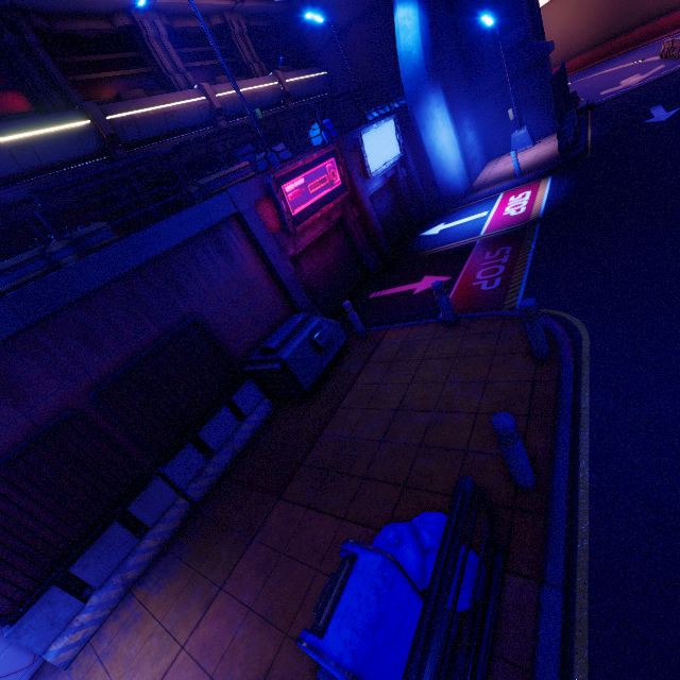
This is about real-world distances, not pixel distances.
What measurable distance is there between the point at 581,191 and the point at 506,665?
1233 cm

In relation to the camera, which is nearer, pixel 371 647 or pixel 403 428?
pixel 371 647

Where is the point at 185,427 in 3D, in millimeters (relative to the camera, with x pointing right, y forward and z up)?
(-3236, 7117, -1835)

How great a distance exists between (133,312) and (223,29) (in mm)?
17377

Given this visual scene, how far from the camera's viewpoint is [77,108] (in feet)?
34.9

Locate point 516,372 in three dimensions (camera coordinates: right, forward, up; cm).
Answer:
(285, 547, -52)

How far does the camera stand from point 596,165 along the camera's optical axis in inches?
468

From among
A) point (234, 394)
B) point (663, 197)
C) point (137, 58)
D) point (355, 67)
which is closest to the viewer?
point (234, 394)

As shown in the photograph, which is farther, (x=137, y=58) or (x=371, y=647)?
(x=137, y=58)

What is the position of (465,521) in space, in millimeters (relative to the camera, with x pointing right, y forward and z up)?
(1026, 2770, -1476)

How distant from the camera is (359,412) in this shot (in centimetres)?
652

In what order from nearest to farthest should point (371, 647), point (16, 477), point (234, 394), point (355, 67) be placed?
point (371, 647) < point (16, 477) < point (234, 394) < point (355, 67)

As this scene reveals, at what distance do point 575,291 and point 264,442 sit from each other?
704 centimetres

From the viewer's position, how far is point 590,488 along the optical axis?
3809 millimetres

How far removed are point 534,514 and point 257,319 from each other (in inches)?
278

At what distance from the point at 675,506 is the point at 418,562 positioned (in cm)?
258

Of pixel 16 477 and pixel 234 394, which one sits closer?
pixel 16 477

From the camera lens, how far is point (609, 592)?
10.0 ft

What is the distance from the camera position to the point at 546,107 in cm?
1753

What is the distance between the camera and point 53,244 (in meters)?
5.95

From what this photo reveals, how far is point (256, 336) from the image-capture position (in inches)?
342

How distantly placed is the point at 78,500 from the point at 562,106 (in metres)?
21.1

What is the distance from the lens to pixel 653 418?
4.10m
